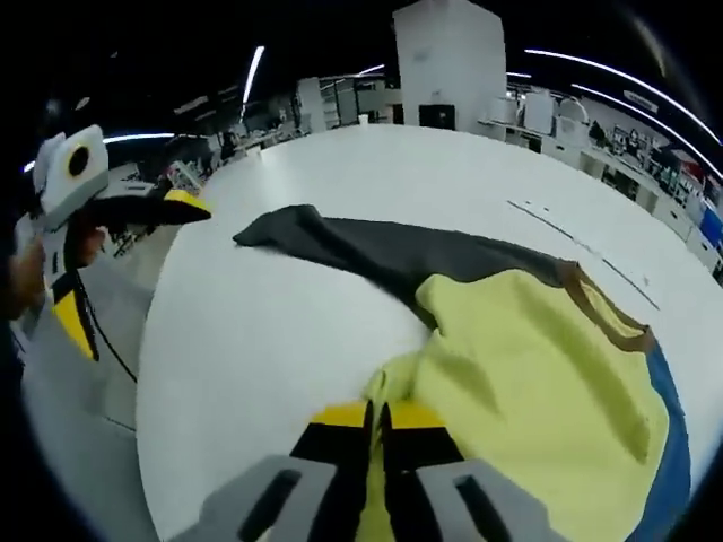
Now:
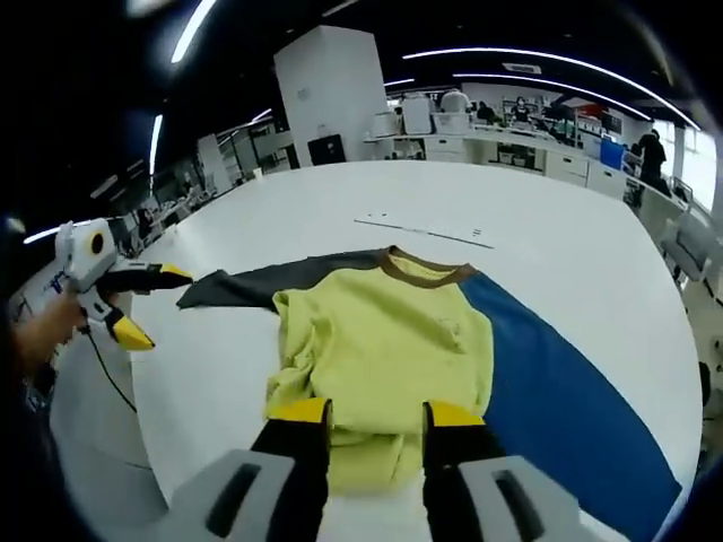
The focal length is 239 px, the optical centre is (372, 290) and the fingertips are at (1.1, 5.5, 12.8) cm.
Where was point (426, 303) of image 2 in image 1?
[622, 370]
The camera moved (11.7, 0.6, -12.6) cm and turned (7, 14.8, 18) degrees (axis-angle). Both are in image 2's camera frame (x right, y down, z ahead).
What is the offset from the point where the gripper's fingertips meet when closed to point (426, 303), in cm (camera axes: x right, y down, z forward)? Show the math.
In image 1: (622, 370)
Lens distortion: too large to triangulate
Depth by eye ≈ 26.2 cm
Right of the camera = (x − centre x) × depth / focal length = (426 − 372) × 26.2 / 239 = 5.9 cm
Down from the camera = (y − centre y) × depth / focal length = (303 − 290) × 26.2 / 239 = 1.4 cm
From the fingertips = (right, down, depth) − fingertips = (5.9, 1.4, 26.2) − (1.1, 5.5, 12.8) = (4.8, -4.1, 13.4) cm
Would closing now pinch that exact spot? no
